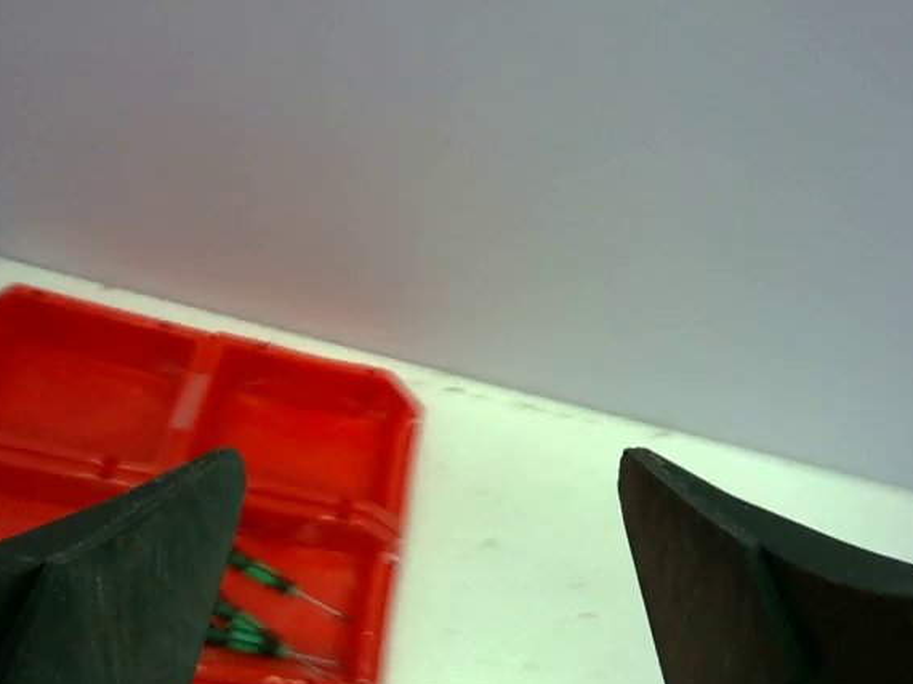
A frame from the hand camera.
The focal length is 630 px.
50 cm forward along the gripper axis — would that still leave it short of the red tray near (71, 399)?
no
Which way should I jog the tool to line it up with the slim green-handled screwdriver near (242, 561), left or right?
left
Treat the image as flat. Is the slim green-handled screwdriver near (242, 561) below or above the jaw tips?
below
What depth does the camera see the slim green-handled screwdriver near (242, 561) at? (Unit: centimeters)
47.7 cm
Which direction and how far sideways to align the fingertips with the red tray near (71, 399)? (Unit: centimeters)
left: 29.2 cm
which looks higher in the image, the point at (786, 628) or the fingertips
the fingertips
